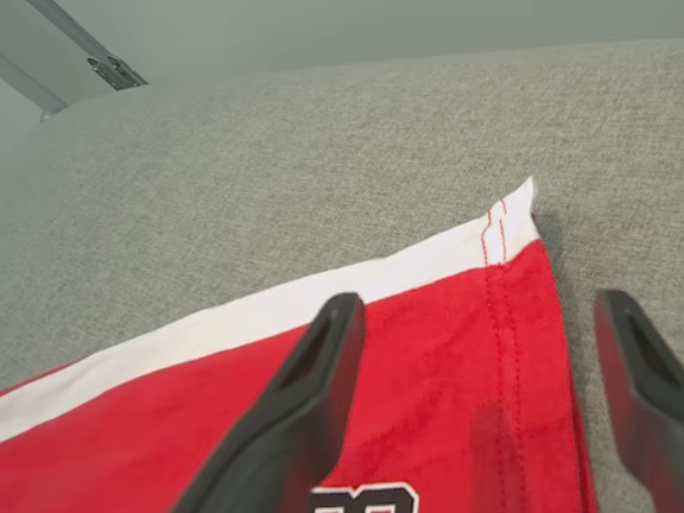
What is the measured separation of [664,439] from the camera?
0.070 metres

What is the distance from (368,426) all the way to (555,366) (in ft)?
0.172

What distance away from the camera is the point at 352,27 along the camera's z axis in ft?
2.013

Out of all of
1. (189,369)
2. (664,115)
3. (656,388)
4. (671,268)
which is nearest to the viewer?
(656,388)

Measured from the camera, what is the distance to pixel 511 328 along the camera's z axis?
151 mm

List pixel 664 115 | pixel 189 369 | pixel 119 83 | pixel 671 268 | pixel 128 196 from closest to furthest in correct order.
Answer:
pixel 671 268, pixel 664 115, pixel 189 369, pixel 128 196, pixel 119 83

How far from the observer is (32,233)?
369mm

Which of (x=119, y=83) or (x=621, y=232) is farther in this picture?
(x=119, y=83)

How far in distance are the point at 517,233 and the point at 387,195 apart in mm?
59

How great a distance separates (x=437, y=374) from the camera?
155 mm

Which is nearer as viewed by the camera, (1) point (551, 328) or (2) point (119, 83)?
(1) point (551, 328)

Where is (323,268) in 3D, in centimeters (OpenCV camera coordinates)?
(-0.5, 0.4, 20.7)

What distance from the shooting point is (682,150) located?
0.509ft

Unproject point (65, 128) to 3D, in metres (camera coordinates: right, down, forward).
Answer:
(-0.195, -0.092, 0.465)

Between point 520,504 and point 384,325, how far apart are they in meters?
0.067

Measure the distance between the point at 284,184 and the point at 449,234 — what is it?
0.092m

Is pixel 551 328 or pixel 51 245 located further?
pixel 51 245

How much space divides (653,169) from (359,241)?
98 mm

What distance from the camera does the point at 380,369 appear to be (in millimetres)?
166

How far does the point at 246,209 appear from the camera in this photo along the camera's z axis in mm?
256

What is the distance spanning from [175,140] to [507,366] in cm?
25.1

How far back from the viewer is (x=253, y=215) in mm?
250

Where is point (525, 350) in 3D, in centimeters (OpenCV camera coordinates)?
(4.7, 2.4, 14.4)
